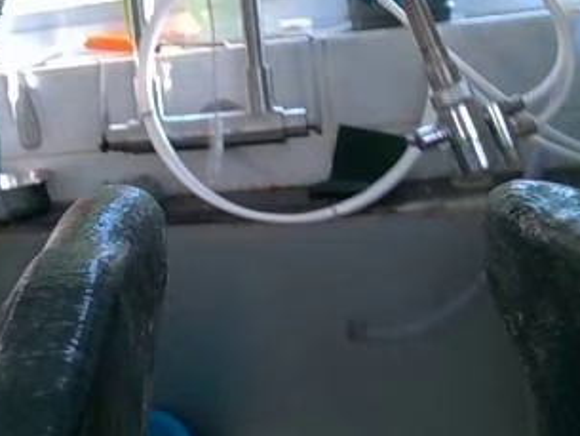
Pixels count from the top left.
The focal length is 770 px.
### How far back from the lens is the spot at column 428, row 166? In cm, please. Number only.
62

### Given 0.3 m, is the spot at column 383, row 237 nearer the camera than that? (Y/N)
N

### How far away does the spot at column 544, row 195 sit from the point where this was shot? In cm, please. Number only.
9

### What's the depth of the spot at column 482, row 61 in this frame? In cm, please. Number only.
62

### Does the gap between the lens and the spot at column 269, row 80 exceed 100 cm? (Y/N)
N

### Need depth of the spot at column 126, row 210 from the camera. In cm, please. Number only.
9

